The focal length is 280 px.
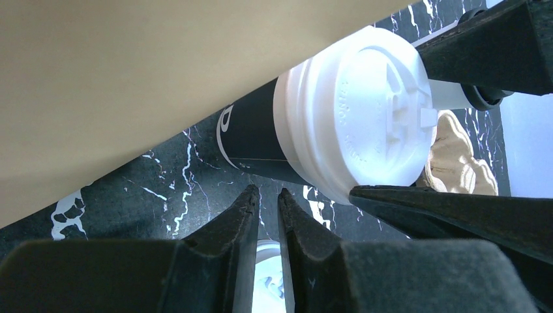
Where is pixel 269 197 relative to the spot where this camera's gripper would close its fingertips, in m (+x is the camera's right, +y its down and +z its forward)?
(0.001, 0.015, 0.093)

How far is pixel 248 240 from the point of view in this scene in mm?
101

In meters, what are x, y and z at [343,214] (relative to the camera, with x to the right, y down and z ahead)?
(0.076, 0.058, 0.294)

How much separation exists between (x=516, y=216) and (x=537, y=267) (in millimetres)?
26

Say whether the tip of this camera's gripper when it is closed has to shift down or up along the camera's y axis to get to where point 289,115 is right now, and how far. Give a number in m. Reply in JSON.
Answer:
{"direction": "up", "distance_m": 0.036}

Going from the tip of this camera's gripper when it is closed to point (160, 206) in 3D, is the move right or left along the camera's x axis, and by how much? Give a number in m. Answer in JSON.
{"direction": "left", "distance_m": 0.073}

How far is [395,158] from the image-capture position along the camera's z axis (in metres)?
0.138

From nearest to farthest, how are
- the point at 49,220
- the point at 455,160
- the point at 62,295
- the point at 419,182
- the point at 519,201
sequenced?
the point at 62,295 < the point at 519,201 < the point at 49,220 < the point at 419,182 < the point at 455,160

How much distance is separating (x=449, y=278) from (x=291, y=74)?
0.334 feet

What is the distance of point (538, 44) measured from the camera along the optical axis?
0.379 feet

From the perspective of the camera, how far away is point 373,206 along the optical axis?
11.4 centimetres

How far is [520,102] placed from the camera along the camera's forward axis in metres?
0.570

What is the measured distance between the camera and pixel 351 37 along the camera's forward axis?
0.384 feet

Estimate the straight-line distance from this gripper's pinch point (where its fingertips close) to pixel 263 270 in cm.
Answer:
9.6

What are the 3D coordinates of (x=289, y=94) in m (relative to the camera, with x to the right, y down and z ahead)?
(0.007, -0.027, 0.119)

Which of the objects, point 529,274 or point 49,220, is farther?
point 49,220

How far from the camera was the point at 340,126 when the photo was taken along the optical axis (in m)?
0.114

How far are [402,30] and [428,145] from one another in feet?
0.968

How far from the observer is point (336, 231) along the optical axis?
287 millimetres

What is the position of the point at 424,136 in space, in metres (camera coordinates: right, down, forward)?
(0.080, -0.012, 0.146)

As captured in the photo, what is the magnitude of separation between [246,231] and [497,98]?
26.9cm

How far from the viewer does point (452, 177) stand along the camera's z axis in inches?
14.01

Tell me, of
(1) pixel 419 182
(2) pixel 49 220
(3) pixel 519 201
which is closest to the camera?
(3) pixel 519 201

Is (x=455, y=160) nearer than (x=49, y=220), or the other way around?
(x=49, y=220)

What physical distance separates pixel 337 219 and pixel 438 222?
0.656 ft

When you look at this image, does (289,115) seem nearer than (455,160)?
Yes

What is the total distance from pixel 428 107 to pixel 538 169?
0.633 metres
